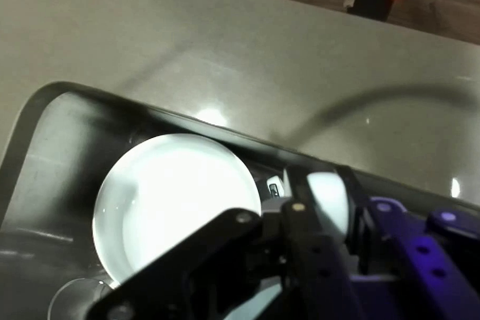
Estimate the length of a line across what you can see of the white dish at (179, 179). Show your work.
Physical size ~ 15.5 cm
Edges: (93, 232), (238, 158)
Apparent size = sqrt((238 - 93)**2 + (232 - 158)**2) = 163 px
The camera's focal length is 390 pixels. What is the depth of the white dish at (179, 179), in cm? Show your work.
Depth = focal length * physical size / apparent size = 390 * 15.5 / 163 = 37.1 cm
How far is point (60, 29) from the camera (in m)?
0.279
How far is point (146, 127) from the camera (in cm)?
43.4
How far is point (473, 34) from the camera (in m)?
1.099
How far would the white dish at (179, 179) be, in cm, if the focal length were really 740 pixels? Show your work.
Depth = focal length * physical size / apparent size = 740 * 15.5 / 163 = 70.4 cm
